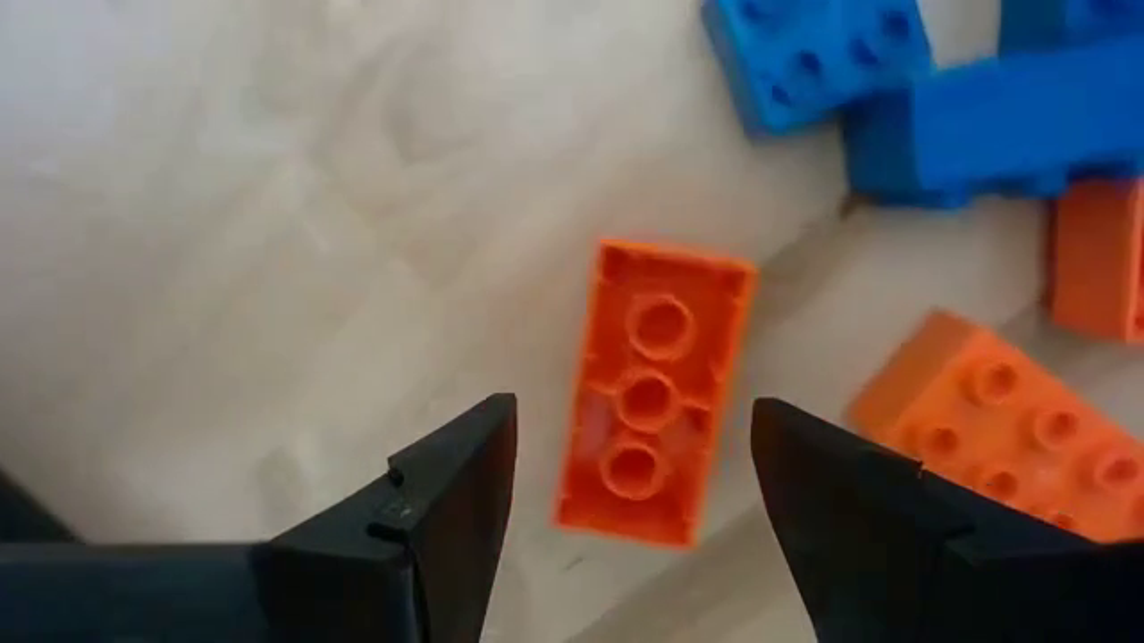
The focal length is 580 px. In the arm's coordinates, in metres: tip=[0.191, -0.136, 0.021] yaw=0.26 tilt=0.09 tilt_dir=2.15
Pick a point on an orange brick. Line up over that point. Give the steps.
Orange brick: at (653, 388)
Where the gripper would land: (627, 410)
Gap right in the picture ≈ 0.005 m
Gap up in the picture ≈ 0.004 m
Picture right, in the arm's axes = (cos(yaw), sin(yaw)) = (cos(0.26), sin(0.26)) = (0.966, 0.257)
Picture up, in the arm's axes = (-sin(yaw), cos(yaw)) = (-0.257, 0.966)
Move = gap right × picture right + gap up × picture up = 0.005 × (0.966, 0.257) + 0.004 × (-0.257, 0.966) = (0.004, 0.005) m
Goal = tip + move = (0.191, -0.136) + (0.004, 0.005) = (0.195, -0.131) m
Length of the move = √(0.004² + 0.005²) = 0.006 m
Lined up to begin with (within 0.02 m)? 0.006 < 0.02, so yes
